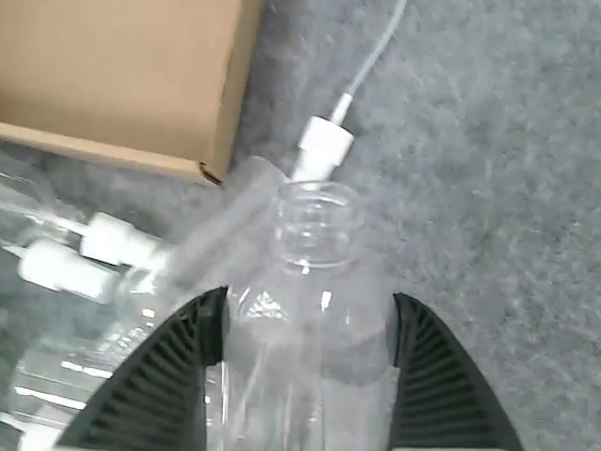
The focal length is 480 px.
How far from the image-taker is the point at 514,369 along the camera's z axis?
0.242 metres

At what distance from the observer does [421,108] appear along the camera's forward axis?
0.254 metres

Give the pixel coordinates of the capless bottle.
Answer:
(303, 251)

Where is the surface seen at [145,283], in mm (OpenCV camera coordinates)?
(-80, 30, 253)

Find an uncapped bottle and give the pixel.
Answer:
[318,229]

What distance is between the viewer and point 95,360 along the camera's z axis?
25.1cm

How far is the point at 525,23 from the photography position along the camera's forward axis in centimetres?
25.6

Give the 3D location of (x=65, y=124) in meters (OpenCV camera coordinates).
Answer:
(-0.123, -0.053, 0.260)

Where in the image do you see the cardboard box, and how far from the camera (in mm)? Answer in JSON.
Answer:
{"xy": [98, 57], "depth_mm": 261}

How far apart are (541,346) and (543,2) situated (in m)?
0.180

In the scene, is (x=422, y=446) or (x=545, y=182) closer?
(x=422, y=446)

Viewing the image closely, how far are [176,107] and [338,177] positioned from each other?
93mm

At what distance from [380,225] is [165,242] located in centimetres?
11.2

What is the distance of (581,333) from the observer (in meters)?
0.243

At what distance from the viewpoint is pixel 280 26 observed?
260mm

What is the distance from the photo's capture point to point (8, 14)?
0.264 m

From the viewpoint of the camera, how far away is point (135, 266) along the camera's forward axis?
252mm

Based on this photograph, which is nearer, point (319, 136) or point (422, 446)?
point (422, 446)

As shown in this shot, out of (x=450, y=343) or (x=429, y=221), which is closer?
(x=450, y=343)

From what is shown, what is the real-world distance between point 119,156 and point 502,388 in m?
0.212
